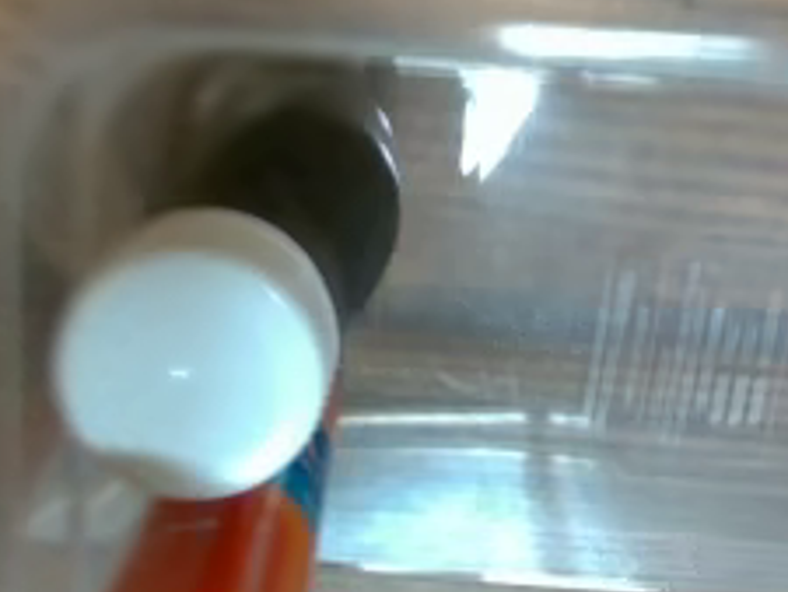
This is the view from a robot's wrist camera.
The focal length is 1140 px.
A gripper closing on the white cap seen at <197, 348> needs an opening of about 0.03 m.
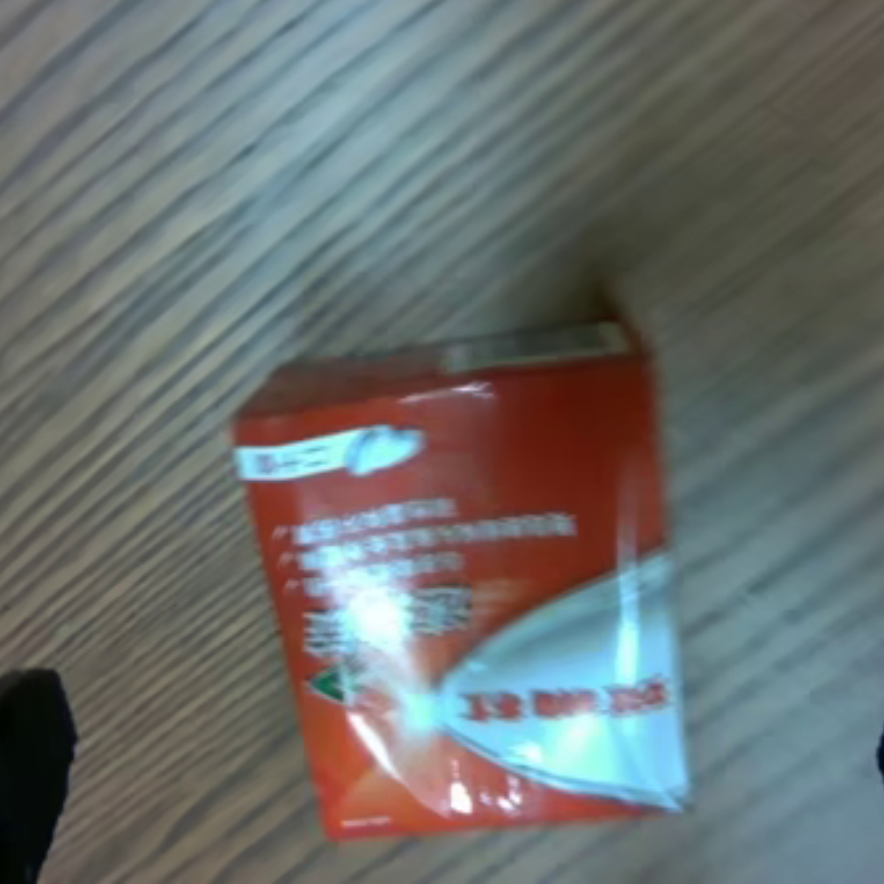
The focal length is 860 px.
A gripper closing on the red box needs an opening of about 0.07 m.
